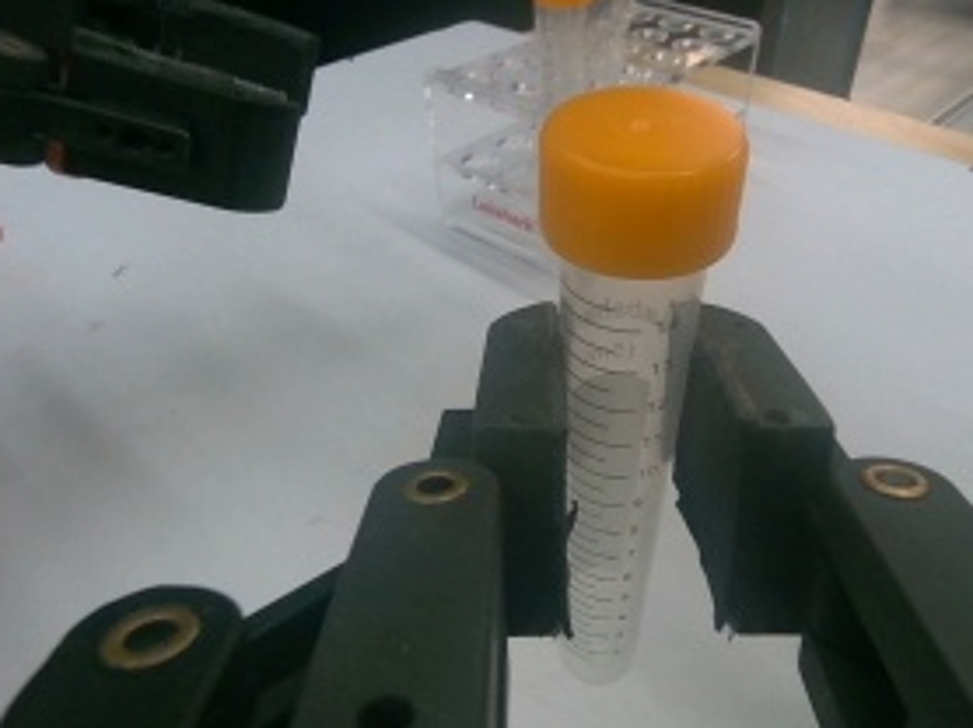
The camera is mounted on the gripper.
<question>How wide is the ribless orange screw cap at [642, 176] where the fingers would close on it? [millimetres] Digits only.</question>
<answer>17</answer>
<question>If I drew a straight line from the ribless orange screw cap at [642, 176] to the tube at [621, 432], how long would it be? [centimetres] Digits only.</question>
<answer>3</answer>
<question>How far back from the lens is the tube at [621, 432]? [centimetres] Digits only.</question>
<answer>8</answer>
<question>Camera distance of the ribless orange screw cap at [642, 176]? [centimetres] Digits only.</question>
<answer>6</answer>
